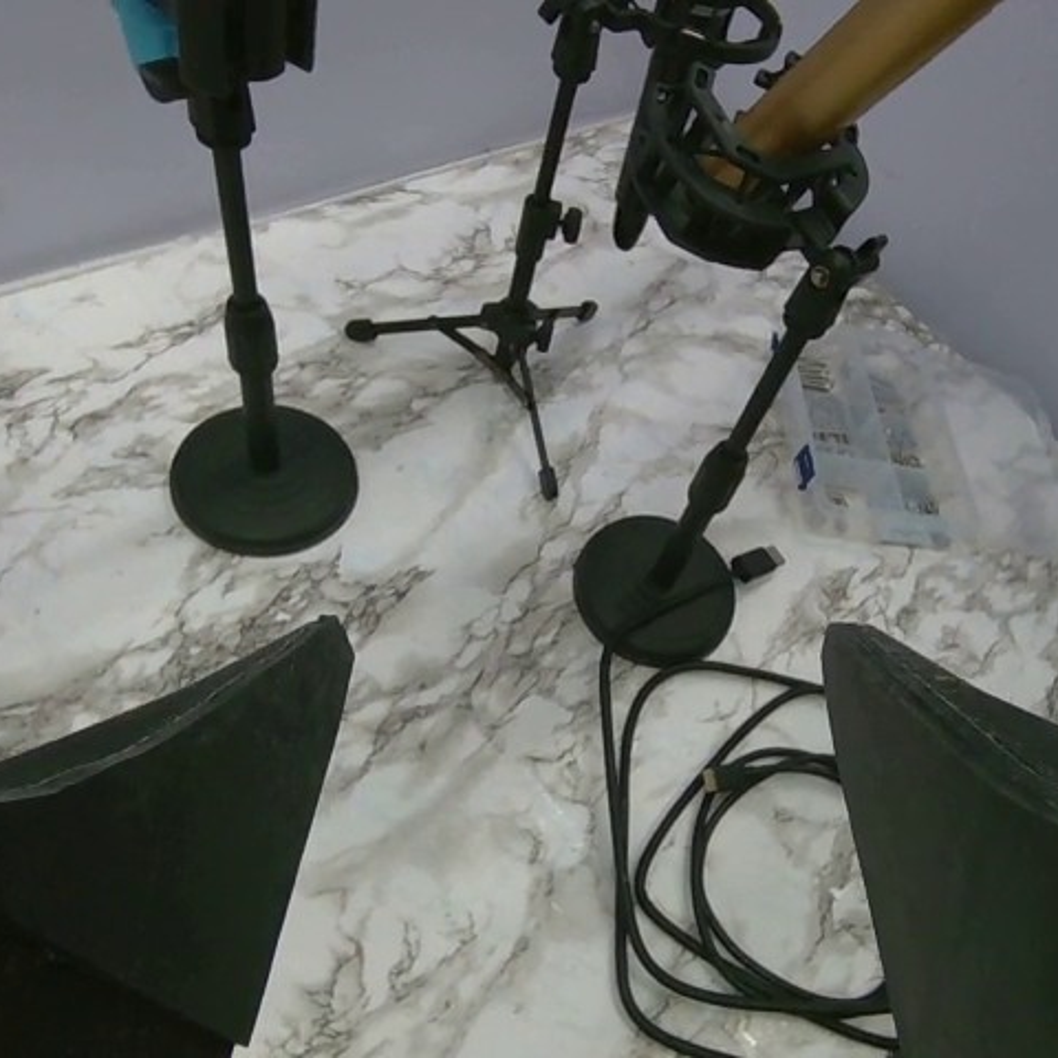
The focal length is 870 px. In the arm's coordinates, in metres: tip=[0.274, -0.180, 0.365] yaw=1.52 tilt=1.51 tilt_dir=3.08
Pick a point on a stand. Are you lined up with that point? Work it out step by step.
Stand: at (655, 594)
Spot straight below the gripper: (434, 987)
Error right in the picture ≈ 0.107 m
Error up in the picture ≈ 0.230 m
Picture right, in the arm's axes = (cos(yaw), sin(yaw)) = (cos(1.52), sin(1.52)) = (0.051, 0.999)
Picture up, in the arm's axes = (-sin(yaw), cos(yaw)) = (-0.999, 0.051)
Move = error right × picture right + error up × picture up = 0.107 × (0.051, 0.999) + 0.230 × (-0.999, 0.051) = (-0.224, 0.119) m
Target = tip + move = (0.274, -0.180) + (-0.224, 0.119) = (0.050, -0.061) m
Length of the move = √((-0.224)² + 0.119²) = 0.254 m
Lined up (within 0.02 m)? 0.254 ≥ 0.02, so no
